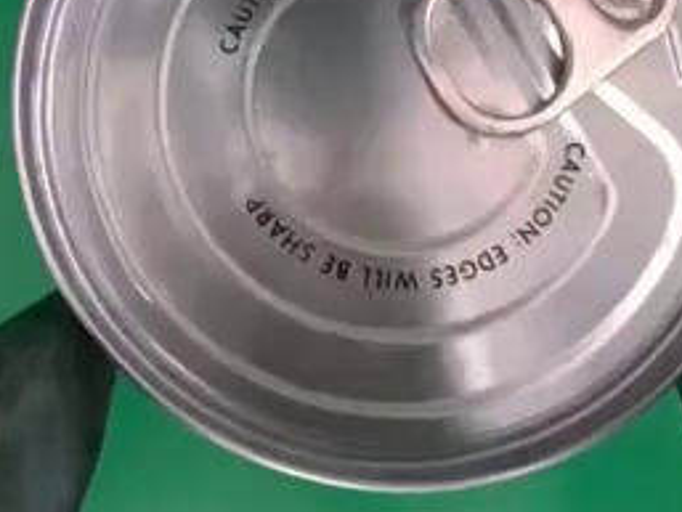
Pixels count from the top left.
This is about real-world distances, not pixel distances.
- What's the distance between point [128, 126] and point [550, 401]? Tell me briefly.
- From point [128, 126] to point [550, 401] it is 5.3 centimeters.
- What's the length of the vector from point [553, 404] to point [497, 192]? Tell me briefly.
- From point [553, 404] to point [497, 192] it is 2.3 centimeters.
- How far does point [128, 126] lie from the point of view of this shot? Tell me briefly.
- Point [128, 126] lies at roughly 9.1 centimeters from the camera.
- Distance of point [550, 401] from the lens? Use a full sentence.
- The estimated depth of point [550, 401] from the camera is 9.2 centimeters.
- Taking depth into account, what's the distance between point [595, 417] and point [630, 245]? Use a full sentence.
- A string stretched from point [595, 417] to point [630, 245] would measure 1.8 centimeters.
